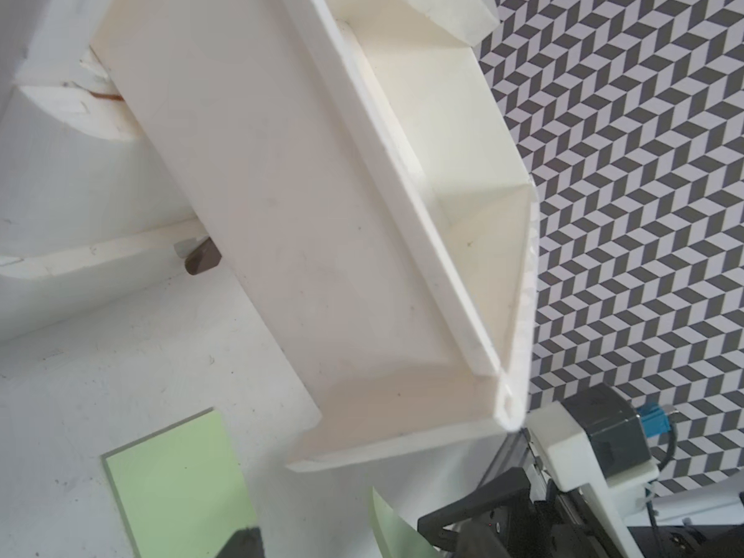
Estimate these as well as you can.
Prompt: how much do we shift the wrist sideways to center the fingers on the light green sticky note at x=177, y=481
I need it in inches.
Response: Left: 4.1 inches

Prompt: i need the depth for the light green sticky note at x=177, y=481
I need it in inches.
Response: 10.4 inches

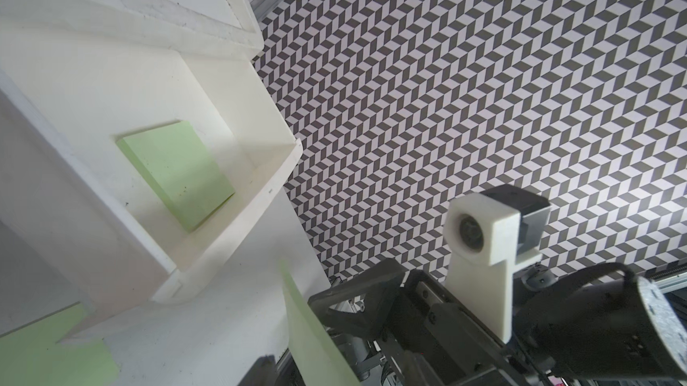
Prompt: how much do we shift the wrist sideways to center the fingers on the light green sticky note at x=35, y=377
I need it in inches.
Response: Left: 9.9 inches

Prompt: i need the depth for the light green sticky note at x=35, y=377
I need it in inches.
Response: 9.0 inches

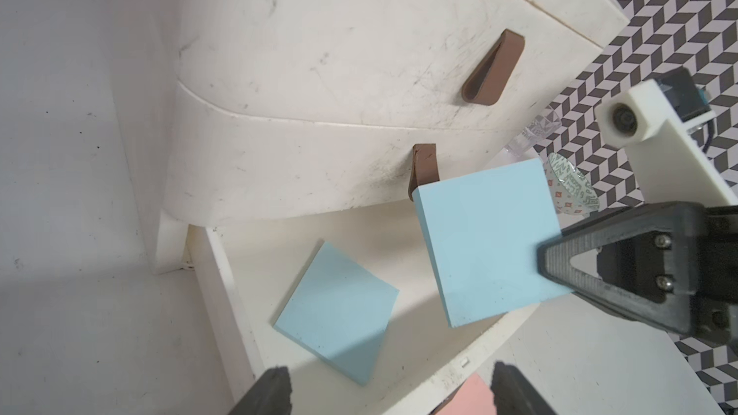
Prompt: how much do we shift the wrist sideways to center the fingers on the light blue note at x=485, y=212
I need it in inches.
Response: Right: 2.6 inches

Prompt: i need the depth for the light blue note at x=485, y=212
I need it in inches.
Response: 8.0 inches

